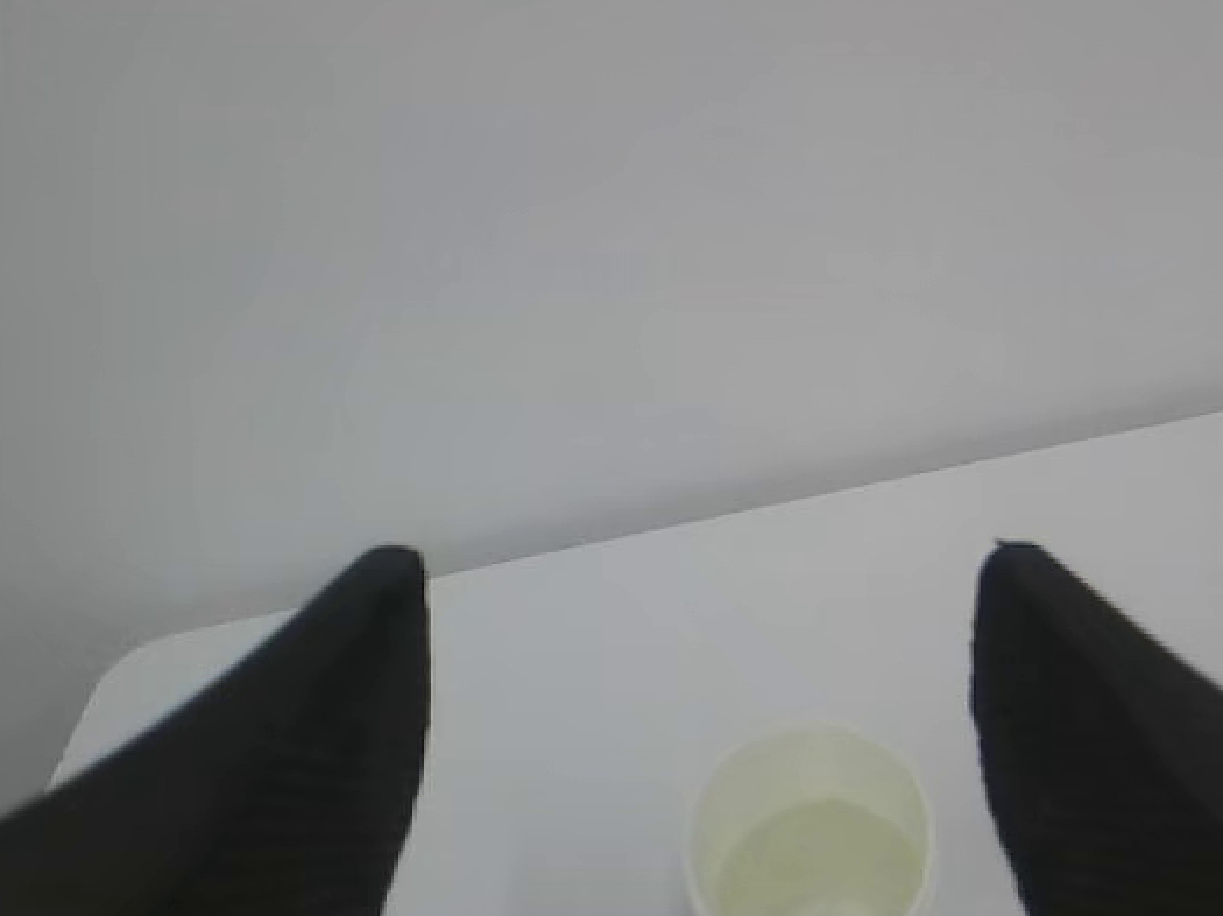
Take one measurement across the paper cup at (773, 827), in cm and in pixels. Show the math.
Real span ~ 6.4 cm
Edge pixels: (690, 827), (928, 827)
Span in pixels = 928 - 690 = 238 px
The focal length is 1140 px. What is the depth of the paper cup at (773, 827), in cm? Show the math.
Depth = focal length * real span / span in pixels = 1140 * 6.4 / 238 = 30.7 cm
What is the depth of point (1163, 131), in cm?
49.5
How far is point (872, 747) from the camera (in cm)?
32.3
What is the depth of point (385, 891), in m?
0.107
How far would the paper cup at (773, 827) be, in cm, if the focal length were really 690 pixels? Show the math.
Depth = focal length * real span / span in pixels = 690 * 6.4 / 238 = 18.6 cm
